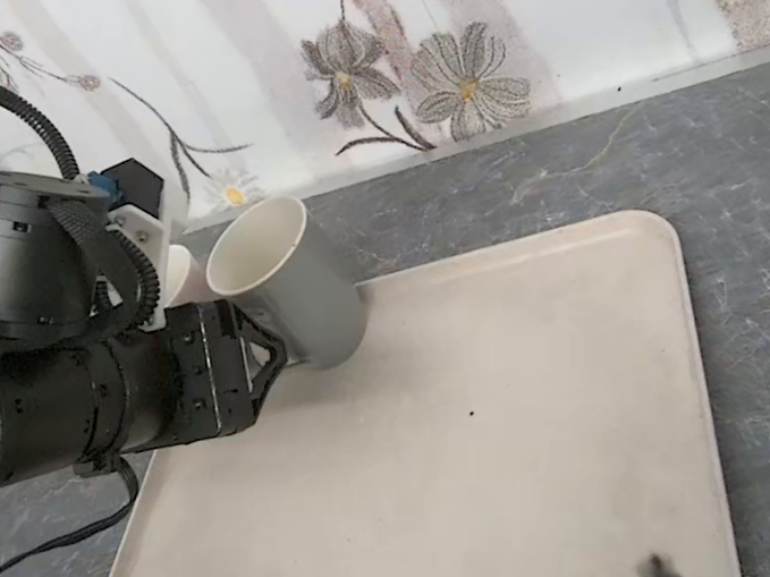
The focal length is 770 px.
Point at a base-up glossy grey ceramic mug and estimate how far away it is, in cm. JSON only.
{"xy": [282, 276], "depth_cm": 48.0}
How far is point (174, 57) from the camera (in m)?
0.727
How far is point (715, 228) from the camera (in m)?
0.453
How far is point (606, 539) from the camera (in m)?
0.364
